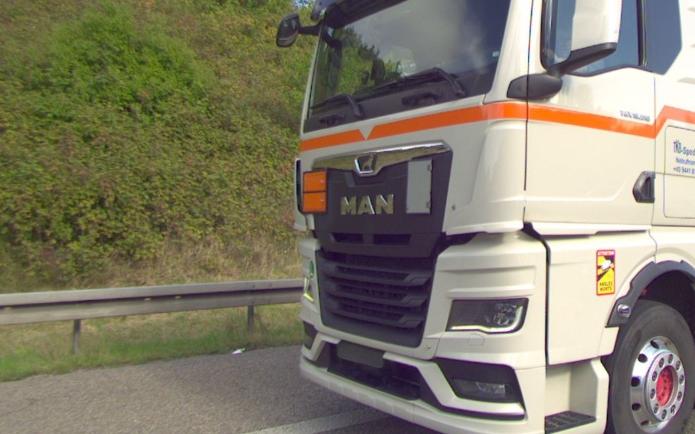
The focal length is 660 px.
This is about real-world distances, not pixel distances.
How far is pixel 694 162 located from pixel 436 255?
1.85 m

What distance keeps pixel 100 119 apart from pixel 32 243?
3.04m

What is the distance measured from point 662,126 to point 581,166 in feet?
2.74

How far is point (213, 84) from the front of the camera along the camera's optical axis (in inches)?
703

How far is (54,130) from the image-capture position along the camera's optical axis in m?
12.5

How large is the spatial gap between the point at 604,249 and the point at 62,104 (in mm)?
11632

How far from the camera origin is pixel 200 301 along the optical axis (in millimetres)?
8202

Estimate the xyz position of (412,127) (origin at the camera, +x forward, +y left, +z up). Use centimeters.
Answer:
(391, -39, 51)

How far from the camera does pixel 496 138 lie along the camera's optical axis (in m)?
3.38

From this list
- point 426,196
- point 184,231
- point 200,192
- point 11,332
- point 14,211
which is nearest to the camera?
point 426,196

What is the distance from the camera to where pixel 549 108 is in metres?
3.38

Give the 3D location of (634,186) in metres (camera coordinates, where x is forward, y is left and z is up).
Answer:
(3.73, -1.70, 0.18)

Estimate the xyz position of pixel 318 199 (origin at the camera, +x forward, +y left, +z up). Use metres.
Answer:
(4.89, 0.20, 0.12)

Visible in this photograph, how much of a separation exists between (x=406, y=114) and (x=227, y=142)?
10.7 metres

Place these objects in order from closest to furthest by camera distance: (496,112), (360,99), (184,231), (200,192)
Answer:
1. (496,112)
2. (360,99)
3. (184,231)
4. (200,192)

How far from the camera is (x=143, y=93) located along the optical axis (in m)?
13.8

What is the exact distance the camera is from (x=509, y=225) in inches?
130

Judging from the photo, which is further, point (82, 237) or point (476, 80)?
point (82, 237)

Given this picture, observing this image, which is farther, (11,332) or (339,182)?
(11,332)

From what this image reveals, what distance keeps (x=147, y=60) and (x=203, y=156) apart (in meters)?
2.15

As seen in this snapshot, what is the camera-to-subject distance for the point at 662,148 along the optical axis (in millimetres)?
3878

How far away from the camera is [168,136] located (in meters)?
13.7

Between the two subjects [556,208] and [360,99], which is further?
[360,99]
